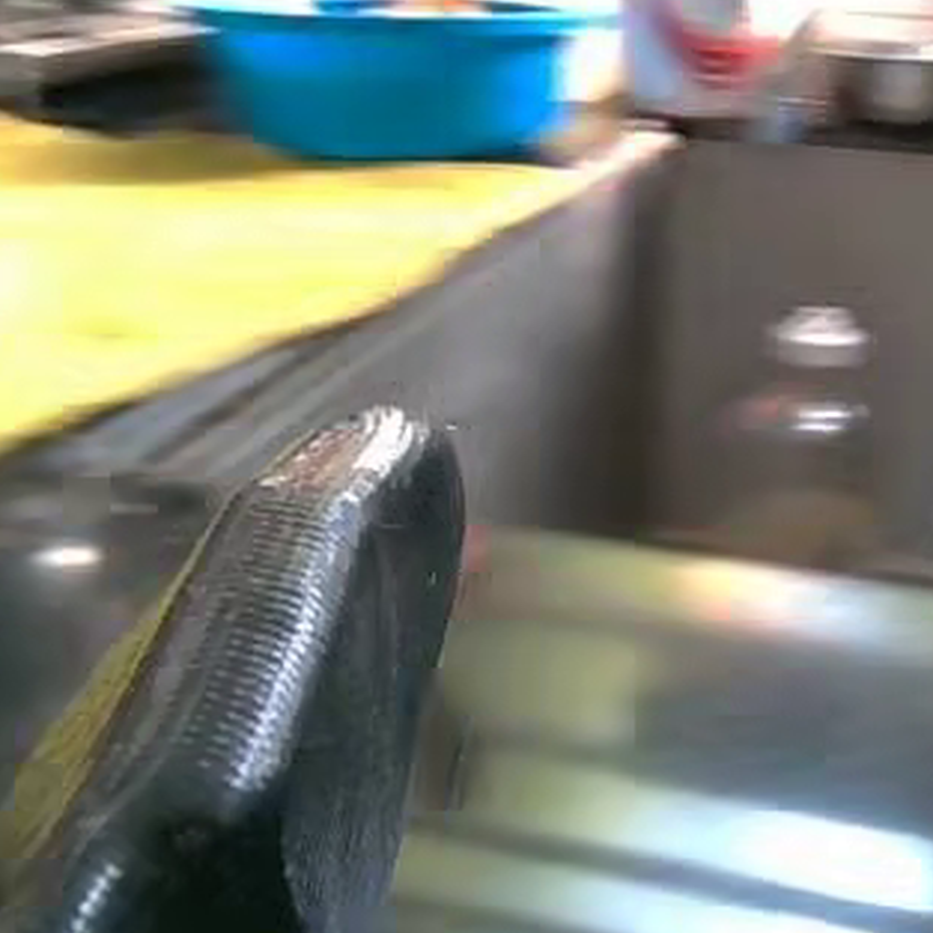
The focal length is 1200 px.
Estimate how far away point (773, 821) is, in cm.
12.3
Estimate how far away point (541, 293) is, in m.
0.419
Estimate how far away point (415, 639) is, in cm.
9.6
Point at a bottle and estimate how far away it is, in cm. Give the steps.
Location: (797, 439)
Edges: (725, 438), (868, 438)
Apparent size = 868 - 725 = 143 px
True size: about 6.5 cm
Distance = focal length * true size / apparent size = 1200 * 6.5 / 143 = 54.5 cm
